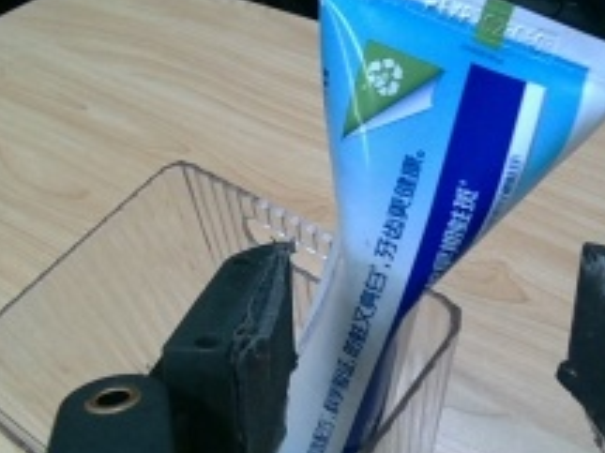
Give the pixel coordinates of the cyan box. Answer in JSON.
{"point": null}
Report the point-to-point distance between the tube at (423, 215) and the point at (502, 316). Give it in cm. Answer in JSON.
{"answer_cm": 19.4}
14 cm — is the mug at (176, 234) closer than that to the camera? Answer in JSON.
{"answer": null}
